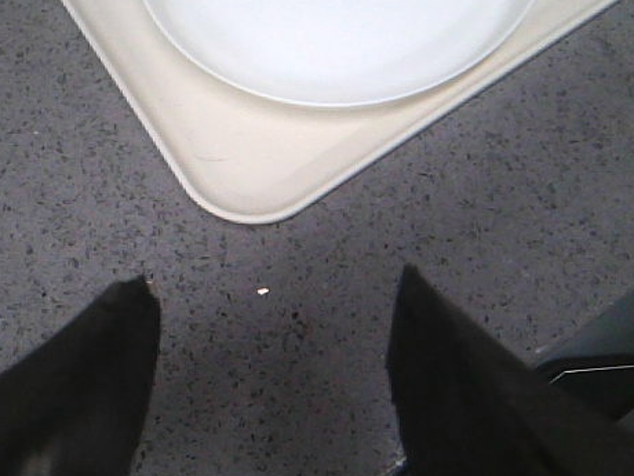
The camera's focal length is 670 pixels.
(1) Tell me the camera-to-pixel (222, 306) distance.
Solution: Maybe 10.3 in.
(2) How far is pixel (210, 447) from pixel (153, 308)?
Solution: About 5.6 in apart.
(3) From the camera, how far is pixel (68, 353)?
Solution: I'd estimate 3.6 in.
